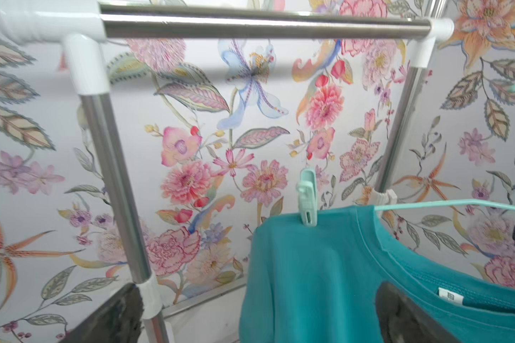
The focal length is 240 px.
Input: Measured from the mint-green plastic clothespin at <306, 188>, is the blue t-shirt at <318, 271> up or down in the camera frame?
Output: Down
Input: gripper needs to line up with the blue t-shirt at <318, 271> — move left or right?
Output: Right
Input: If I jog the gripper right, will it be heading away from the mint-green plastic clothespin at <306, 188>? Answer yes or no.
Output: No
